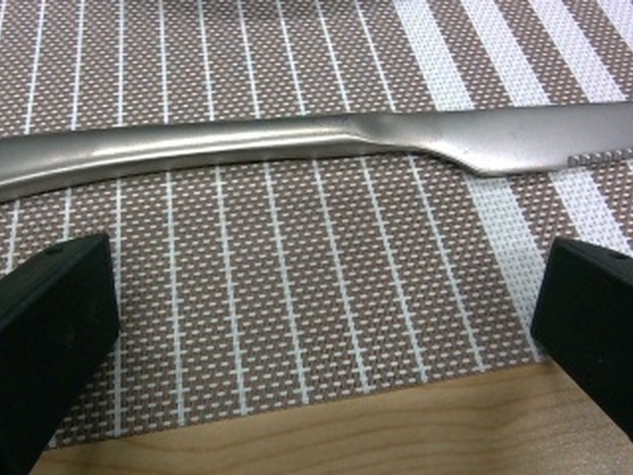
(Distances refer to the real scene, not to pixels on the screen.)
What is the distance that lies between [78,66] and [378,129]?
91 millimetres

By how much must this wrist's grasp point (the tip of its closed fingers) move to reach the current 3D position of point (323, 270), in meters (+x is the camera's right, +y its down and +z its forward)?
(0.000, 0.001, -0.011)

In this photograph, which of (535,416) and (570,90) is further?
(570,90)

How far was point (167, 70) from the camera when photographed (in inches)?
4.90

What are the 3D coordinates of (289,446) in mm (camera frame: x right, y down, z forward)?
(-5, 42, 85)

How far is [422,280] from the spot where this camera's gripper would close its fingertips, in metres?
0.025

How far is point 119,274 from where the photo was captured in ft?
0.320

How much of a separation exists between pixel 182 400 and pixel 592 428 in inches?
3.32

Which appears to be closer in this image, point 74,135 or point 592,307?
point 592,307

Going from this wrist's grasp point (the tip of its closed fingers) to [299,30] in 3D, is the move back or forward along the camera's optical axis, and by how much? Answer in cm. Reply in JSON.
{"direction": "forward", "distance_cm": 2.2}

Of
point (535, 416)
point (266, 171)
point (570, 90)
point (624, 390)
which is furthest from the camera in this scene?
point (570, 90)

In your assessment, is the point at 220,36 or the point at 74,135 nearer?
the point at 74,135

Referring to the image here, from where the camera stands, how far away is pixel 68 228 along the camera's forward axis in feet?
0.331

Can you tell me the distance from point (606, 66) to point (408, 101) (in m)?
0.064

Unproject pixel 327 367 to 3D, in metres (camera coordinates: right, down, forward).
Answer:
(0.002, 0.028, 0.092)

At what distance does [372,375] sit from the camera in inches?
3.64

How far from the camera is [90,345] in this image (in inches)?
2.81

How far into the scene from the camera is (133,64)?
125 millimetres

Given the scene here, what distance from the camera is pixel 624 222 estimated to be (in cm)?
11.4

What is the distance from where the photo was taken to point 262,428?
8.6 cm

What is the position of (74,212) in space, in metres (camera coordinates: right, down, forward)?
(-0.061, -0.006, 0.103)

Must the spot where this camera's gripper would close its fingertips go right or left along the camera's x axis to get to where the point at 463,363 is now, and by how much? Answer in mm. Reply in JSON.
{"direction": "right", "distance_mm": 30}

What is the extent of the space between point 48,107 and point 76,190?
0.101ft

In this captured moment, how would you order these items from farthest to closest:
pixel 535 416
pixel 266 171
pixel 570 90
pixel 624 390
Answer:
pixel 570 90
pixel 266 171
pixel 535 416
pixel 624 390

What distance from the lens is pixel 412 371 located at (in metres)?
0.093

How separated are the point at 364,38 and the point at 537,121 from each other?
2.22 inches

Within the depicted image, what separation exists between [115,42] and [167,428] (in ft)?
0.372
